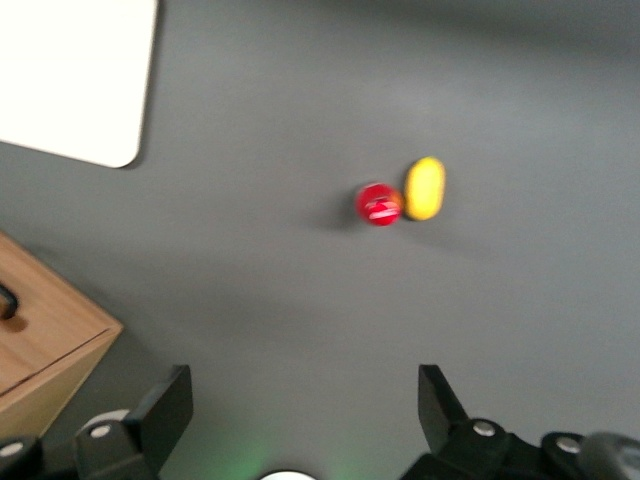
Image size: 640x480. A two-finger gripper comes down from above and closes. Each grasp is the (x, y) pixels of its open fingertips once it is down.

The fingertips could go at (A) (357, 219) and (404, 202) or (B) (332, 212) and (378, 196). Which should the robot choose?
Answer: A

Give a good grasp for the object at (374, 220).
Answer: [[376, 235], [384, 180]]

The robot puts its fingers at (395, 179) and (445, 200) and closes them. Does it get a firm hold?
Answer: No

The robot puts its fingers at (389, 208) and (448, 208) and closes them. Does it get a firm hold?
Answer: No

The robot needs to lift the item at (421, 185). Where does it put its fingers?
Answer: [[407, 161], [434, 216]]

